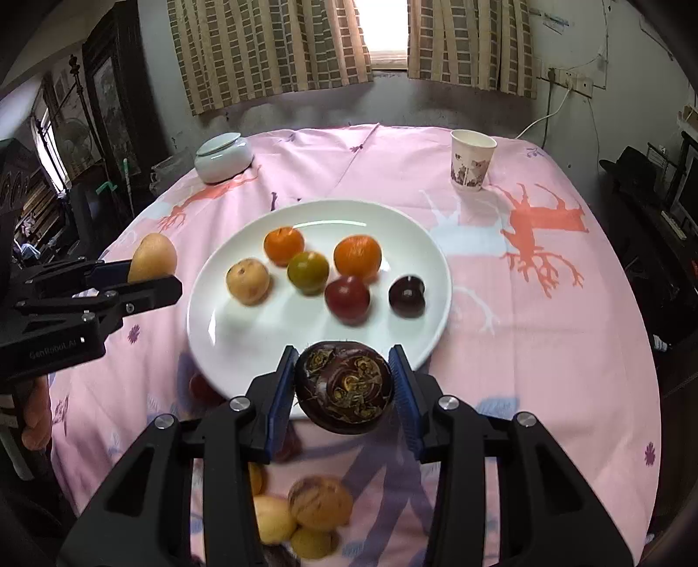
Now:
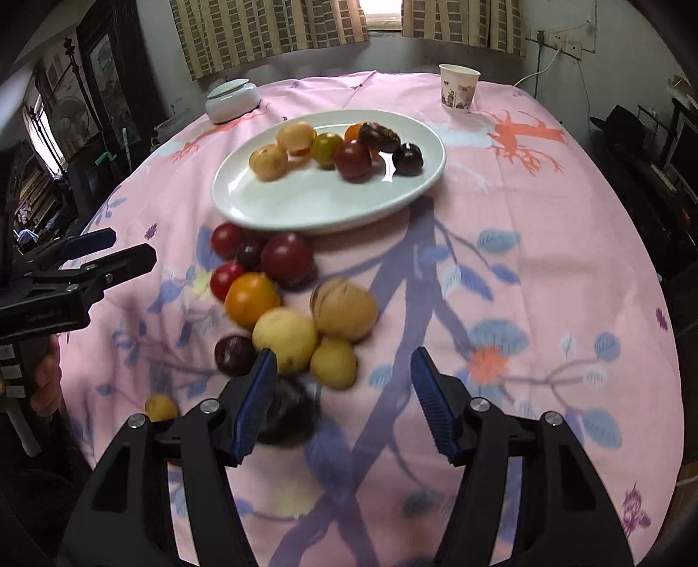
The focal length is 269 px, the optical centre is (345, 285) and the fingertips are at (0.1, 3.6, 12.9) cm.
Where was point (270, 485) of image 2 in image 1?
out of view
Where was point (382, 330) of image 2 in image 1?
[358, 512]
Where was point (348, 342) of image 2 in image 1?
[324, 528]
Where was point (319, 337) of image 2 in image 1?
[297, 527]
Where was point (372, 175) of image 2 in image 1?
[366, 317]
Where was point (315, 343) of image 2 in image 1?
[294, 529]
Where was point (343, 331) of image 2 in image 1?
[319, 529]
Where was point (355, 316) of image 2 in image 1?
[329, 522]
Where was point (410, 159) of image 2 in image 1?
[409, 300]
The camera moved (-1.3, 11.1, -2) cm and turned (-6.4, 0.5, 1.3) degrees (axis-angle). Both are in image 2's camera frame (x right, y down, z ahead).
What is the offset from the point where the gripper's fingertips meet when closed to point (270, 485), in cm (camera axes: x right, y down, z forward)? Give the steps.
Match in image 1: out of view, so can't triangulate
Depth by eye ≈ 11.9 cm
Right of the camera ≈ -4.3 cm
Down from the camera ≈ 11.6 cm
Offset = (right, down, depth) − fingertips = (-4.3, 11.6, 11.9) − (0.1, 3.6, 12.9) = (-4.4, 8.0, -1.0) cm
Between the fingers? no
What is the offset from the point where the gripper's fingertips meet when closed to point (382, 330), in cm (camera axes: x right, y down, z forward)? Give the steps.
Match in image 1: (358, 512)
Lens distortion: too large to triangulate
Depth by eye ≈ 17.2 cm
Right of the camera = (x − centre x) × depth ÷ focal length = (382 − 345) × 17.2 ÷ 269 = 2.4 cm
Down from the camera = (y − centre y) × depth ÷ focal length = (330 − 285) × 17.2 ÷ 269 = 2.9 cm
Offset = (right, down, depth) − fingertips = (2.4, 2.9, 17.2) − (0.1, 3.6, 12.9) = (2.3, -0.7, 4.3) cm
Between the fingers? no
